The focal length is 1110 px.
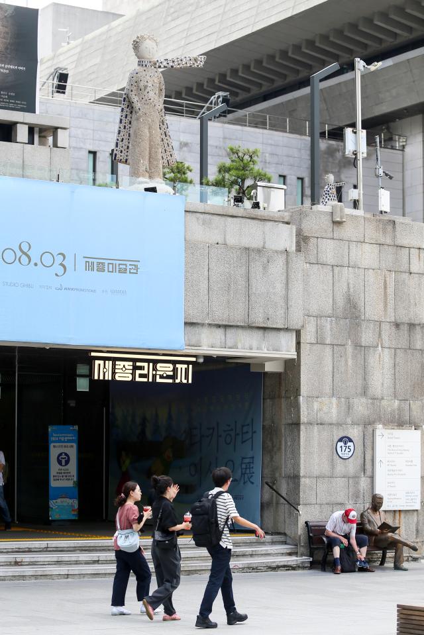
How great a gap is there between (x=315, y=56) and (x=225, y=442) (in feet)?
115

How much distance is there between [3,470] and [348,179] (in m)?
36.8

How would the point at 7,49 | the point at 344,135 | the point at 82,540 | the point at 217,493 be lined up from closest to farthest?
the point at 217,493 → the point at 82,540 → the point at 344,135 → the point at 7,49

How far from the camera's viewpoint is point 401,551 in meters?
19.0

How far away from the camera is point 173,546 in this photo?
1270 cm

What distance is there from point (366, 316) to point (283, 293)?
1846 millimetres

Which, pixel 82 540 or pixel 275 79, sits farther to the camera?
pixel 275 79

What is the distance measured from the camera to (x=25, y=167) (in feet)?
57.5

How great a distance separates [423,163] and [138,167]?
37.5m

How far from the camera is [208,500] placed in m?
12.3

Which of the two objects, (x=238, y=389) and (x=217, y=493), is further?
(x=238, y=389)

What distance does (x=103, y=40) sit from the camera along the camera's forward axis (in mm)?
64500

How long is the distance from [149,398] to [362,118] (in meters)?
31.8

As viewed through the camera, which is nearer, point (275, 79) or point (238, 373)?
point (238, 373)

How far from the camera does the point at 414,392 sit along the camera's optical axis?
813 inches

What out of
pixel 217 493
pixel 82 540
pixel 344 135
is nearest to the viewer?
pixel 217 493

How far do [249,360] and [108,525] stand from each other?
564 cm

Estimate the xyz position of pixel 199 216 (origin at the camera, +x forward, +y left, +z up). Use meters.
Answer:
(18.75, 0.22, 1.71)

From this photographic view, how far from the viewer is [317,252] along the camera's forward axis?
1984cm

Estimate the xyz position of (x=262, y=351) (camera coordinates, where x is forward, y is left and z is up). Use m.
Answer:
(19.00, -0.87, -0.59)

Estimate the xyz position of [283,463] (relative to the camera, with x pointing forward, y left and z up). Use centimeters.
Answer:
(1959, -127, -259)

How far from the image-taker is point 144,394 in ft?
80.2

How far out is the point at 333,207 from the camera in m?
20.1
